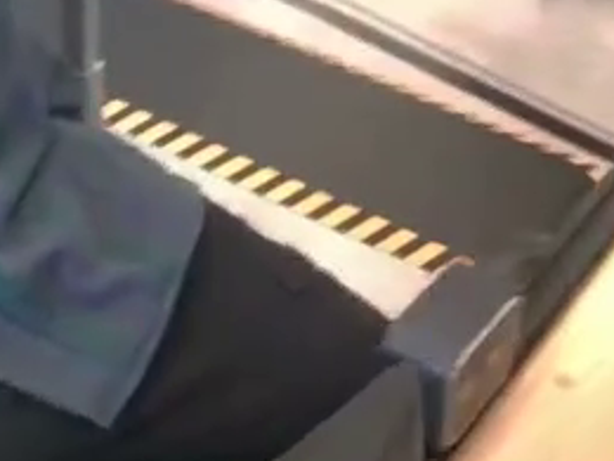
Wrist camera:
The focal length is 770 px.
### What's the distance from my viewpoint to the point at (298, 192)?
Maybe 151.6 centimetres.

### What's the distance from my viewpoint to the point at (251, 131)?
Maybe 165.4 centimetres.

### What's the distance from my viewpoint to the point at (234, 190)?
Maybe 152.3 centimetres.

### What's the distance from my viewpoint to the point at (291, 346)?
Maybe 60.0 centimetres.

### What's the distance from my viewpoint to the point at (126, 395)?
Maybe 55.5 centimetres.

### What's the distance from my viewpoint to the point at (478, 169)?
Maybe 157.1 centimetres.

